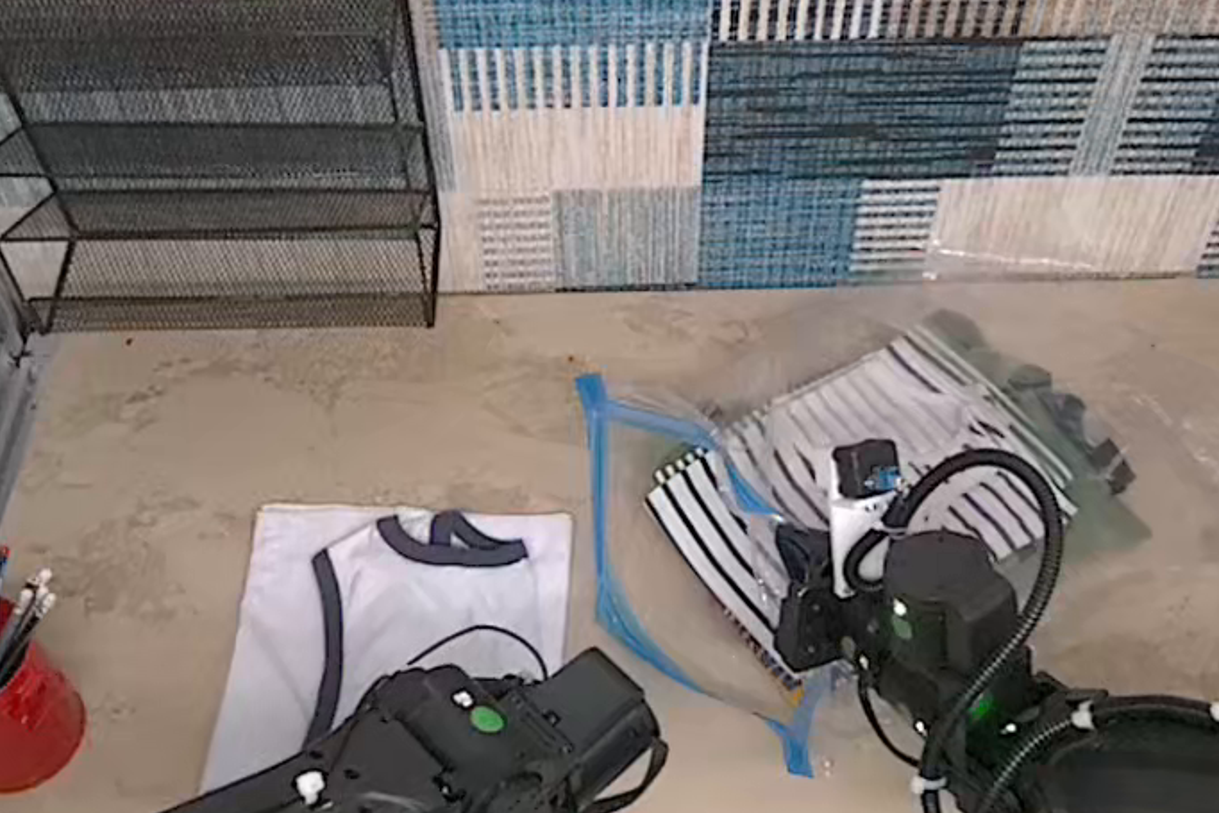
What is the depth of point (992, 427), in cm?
106.6
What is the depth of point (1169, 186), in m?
1.191
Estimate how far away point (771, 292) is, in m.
1.275
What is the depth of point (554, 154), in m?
1.151
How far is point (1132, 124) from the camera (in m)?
1.148
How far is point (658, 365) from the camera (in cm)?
120.4
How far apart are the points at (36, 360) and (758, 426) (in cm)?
65.7
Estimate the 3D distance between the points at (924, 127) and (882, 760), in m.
0.530
